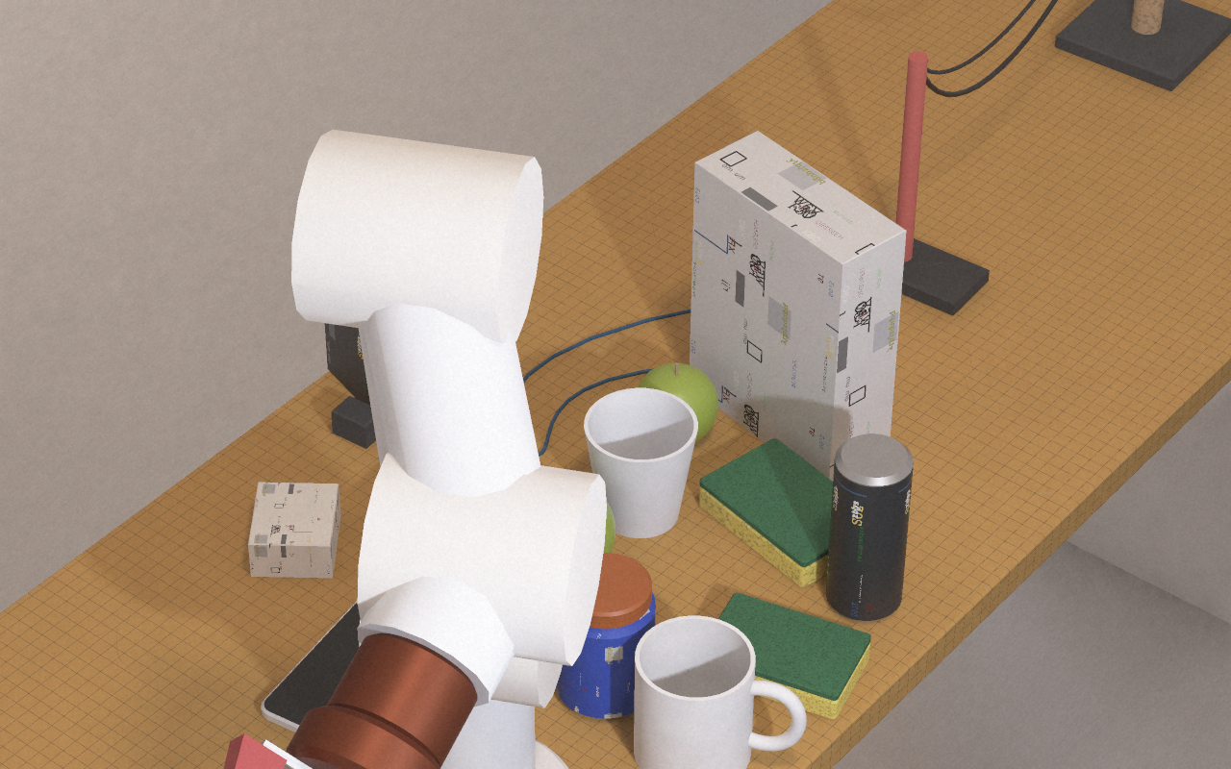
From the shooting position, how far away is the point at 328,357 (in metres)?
2.496

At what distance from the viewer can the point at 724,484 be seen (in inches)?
93.34

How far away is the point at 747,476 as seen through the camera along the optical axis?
2.378 m

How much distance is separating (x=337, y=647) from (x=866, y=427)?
1.379 ft

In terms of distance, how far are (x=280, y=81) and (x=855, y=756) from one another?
1.294 meters

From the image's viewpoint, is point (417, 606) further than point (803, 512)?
No

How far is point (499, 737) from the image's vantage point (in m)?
2.043

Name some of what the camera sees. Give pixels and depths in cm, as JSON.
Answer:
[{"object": "block", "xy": [354, 422], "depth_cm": 242.7}, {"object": "can", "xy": [868, 527], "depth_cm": 223.9}]

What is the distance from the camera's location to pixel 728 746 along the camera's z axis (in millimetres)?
2159

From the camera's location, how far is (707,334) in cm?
244.3

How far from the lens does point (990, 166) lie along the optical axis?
2.711 metres

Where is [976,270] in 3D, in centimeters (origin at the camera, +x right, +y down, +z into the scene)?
(28.1, -8.9, 258.1)

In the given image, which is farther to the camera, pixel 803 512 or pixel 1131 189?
pixel 1131 189

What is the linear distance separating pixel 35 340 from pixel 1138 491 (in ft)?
4.009

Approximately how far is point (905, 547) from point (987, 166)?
0.534m

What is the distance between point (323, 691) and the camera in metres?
2.235

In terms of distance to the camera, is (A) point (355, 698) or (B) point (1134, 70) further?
(B) point (1134, 70)

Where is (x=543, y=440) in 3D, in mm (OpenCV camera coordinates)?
(-53, 41, 2446)
